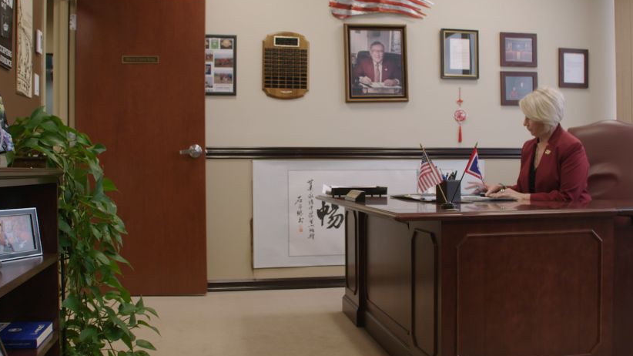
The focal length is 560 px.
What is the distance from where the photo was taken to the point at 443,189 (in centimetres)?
223

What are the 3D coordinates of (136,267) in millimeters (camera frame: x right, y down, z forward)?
(-1235, 612, 3842)

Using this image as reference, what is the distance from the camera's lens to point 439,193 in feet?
7.55

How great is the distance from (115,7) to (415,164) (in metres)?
2.42

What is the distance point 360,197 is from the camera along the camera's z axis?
8.44ft

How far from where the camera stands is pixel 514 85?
172 inches

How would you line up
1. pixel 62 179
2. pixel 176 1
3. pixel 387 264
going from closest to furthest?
pixel 62 179 → pixel 387 264 → pixel 176 1

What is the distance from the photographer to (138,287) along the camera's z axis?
384 cm

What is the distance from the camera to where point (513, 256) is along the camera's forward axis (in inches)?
77.6

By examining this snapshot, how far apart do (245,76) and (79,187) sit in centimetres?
221

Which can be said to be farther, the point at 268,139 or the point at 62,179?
the point at 268,139

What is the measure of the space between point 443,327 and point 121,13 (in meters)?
3.12

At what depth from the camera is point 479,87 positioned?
4.34 meters

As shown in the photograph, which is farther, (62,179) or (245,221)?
(245,221)

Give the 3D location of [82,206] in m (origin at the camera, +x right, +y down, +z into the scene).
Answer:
(-0.88, 0.11, 2.10)

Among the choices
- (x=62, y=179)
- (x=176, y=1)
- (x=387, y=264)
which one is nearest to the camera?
(x=62, y=179)

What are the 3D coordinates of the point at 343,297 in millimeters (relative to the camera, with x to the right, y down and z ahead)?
(172, 764, 3571)

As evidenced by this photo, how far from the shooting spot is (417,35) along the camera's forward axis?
4.26m

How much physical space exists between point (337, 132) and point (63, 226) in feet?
8.35

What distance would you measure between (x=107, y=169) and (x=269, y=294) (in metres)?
1.41

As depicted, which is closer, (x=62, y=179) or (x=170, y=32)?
(x=62, y=179)

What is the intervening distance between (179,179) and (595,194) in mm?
2604

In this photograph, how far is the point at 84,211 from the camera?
203 centimetres
